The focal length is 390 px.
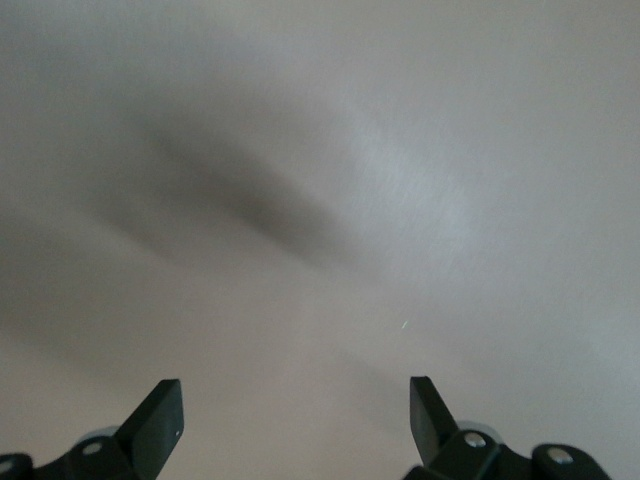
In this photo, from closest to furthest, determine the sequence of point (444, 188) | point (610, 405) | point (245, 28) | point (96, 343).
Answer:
1. point (245, 28)
2. point (444, 188)
3. point (96, 343)
4. point (610, 405)

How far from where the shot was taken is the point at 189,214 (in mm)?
277

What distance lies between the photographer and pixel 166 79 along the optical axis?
25.3 centimetres

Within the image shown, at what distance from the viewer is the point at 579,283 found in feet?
0.97

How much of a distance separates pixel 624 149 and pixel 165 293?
348 mm

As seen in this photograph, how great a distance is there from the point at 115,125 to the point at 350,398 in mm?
271

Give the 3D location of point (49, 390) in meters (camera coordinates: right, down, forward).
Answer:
(-0.221, 0.121, 0.311)

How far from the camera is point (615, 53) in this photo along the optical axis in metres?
0.25

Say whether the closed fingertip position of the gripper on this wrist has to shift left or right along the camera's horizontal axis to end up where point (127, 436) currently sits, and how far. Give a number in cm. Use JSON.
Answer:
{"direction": "left", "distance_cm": 4.7}

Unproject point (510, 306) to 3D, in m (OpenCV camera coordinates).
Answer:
(0.147, 0.051, 0.300)

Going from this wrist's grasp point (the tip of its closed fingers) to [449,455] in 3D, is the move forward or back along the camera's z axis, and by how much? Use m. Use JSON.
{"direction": "back", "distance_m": 0.065}

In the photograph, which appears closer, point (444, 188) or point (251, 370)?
point (444, 188)

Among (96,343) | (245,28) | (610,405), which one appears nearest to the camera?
(245,28)

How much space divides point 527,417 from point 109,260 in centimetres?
36.2

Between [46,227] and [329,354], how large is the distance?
0.23m

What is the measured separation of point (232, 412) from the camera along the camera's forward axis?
32.0 cm

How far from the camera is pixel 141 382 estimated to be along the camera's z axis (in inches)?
12.26

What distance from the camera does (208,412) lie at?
320mm

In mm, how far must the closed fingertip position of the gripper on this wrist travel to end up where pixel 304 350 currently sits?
146

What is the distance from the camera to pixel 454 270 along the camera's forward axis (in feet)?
0.96

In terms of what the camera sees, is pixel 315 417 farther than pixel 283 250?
Yes

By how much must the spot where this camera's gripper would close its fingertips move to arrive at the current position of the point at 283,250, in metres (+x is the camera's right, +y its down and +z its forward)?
(-0.018, -0.053, 0.122)

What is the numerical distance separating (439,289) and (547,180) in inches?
4.32

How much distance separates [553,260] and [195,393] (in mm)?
301

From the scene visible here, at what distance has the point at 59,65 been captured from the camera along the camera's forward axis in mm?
250

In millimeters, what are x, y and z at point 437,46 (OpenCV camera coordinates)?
(75, -127, 251)

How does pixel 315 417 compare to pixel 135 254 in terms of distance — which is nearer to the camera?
pixel 135 254
